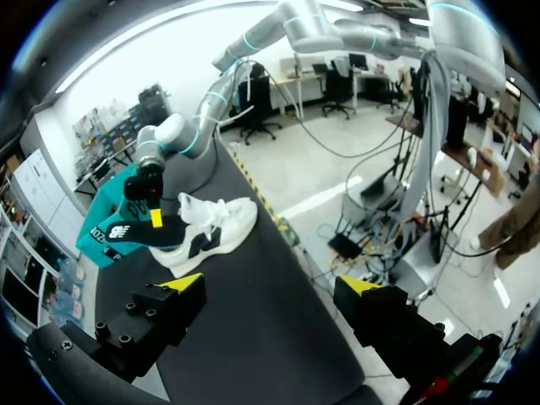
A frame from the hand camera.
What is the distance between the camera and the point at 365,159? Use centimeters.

I'd say 188.3 centimeters.

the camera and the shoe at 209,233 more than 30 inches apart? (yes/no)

no

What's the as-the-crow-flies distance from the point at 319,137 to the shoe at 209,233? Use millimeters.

About 2395 millimeters.

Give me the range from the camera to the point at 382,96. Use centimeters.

Somewhere near 299.6 centimeters.

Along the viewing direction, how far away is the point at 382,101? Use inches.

It's about 132.6 inches away.

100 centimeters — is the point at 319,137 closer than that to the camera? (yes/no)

no

